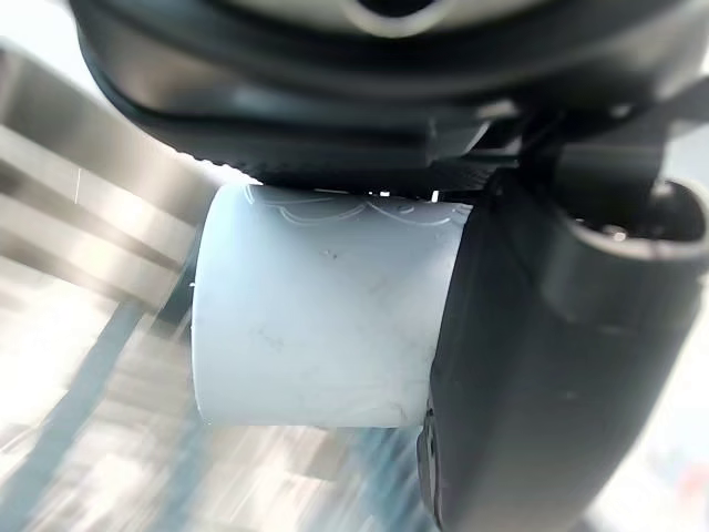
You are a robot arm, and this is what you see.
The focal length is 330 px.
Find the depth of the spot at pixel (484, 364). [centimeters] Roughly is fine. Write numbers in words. Six centimetres.
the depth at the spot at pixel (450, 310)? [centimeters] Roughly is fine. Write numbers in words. Seven centimetres.
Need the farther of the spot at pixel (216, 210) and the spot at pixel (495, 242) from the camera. The spot at pixel (216, 210).
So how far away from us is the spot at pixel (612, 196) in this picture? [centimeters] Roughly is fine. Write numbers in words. Five centimetres.
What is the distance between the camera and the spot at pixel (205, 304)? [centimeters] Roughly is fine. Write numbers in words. Seven centimetres.
